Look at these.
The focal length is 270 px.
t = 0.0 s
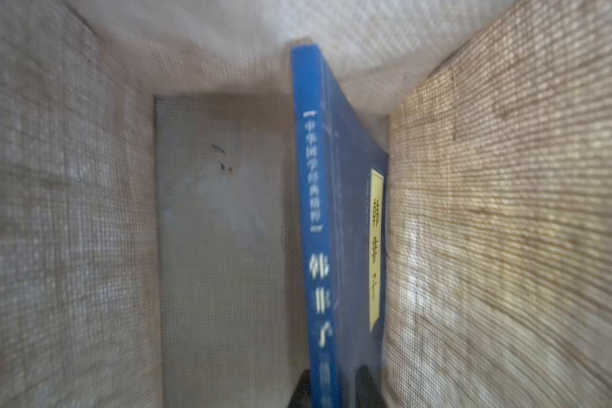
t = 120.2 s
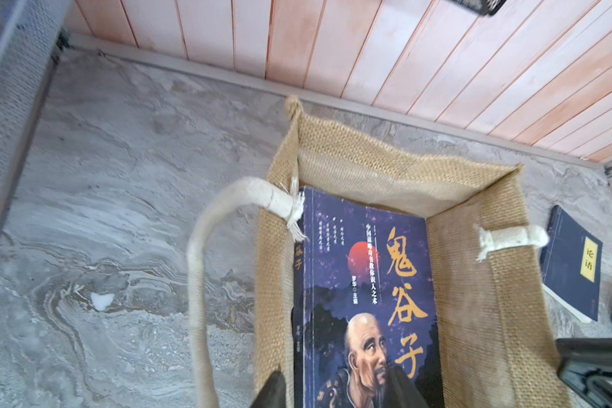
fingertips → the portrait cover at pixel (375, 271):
151 mm
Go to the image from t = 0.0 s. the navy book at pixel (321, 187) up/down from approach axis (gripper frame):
66 mm up
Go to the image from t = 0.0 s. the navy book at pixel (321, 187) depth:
67 mm
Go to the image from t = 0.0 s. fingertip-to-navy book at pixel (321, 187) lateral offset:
4 mm to the left
